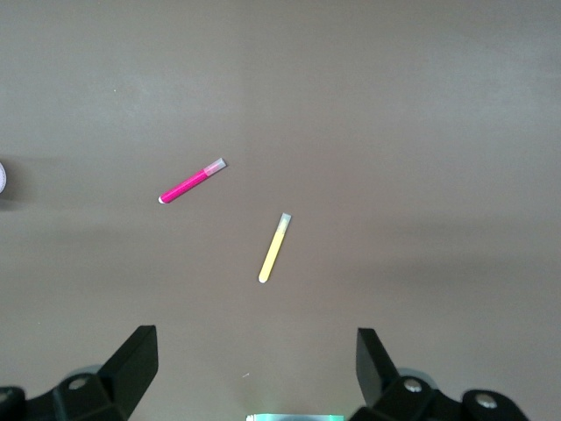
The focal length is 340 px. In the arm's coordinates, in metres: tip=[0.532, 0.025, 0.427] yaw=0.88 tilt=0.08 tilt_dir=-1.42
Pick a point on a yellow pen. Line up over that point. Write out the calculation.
Yellow pen: at (274, 248)
Spot straight below the gripper: (287, 202)
Gap right in the image ~ -0.023 m
Gap up in the image ~ -0.081 m
Image right, in the arm's axes = (cos(yaw), sin(yaw)) = (cos(0.88), sin(0.88)) = (0.637, 0.771)
Image up, in the arm's axes = (-sin(yaw), cos(yaw)) = (-0.771, 0.637)
Move = gap right * image right + gap up * image up = -0.023 * (0.637, 0.771) + (-0.081) * (-0.771, 0.637) = (0.048, -0.069) m
Target = tip + move = (0.532, 0.025) + (0.048, -0.069) = (0.580, -0.044) m
Length of the move = sqrt(0.048**2 + (-0.069)**2) = 0.084 m
Lined up to begin with (within 0.02 m)? 0.084 >= 0.02, so no
